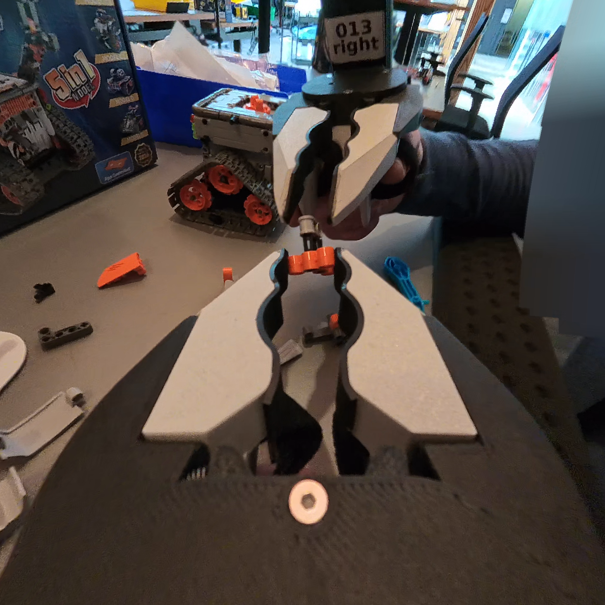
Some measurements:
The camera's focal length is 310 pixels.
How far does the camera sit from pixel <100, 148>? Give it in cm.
36.5 cm
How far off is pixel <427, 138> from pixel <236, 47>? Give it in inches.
154.7 in
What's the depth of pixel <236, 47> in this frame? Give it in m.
3.168 m
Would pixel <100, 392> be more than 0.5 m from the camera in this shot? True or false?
false
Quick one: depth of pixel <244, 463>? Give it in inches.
2.3 in
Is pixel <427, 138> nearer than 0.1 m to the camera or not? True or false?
false
